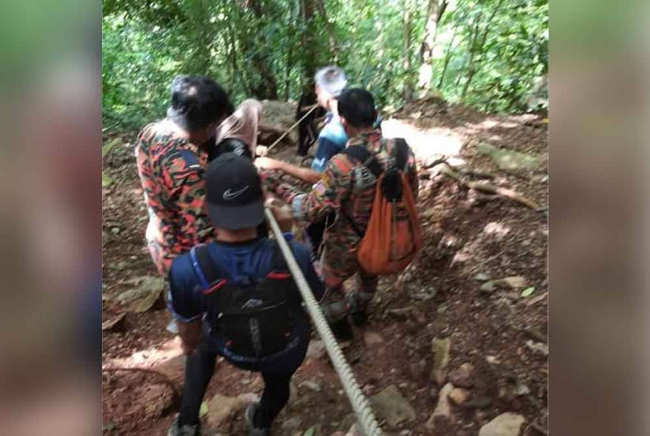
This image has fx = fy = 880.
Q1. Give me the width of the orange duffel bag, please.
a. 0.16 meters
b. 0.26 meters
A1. b.

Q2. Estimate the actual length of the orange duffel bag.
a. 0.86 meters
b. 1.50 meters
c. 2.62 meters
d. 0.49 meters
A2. d.

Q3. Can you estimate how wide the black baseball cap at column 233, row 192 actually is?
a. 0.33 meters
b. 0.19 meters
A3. b.

